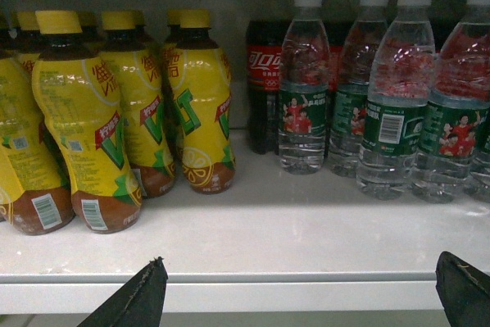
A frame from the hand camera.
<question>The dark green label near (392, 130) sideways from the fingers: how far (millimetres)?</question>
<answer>Estimate: 128 mm to the right.</answer>
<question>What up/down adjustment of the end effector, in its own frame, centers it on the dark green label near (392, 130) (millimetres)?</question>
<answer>You'd move 47 mm down.</answer>
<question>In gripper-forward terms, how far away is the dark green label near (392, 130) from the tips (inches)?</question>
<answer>Still 10.7 in.</answer>
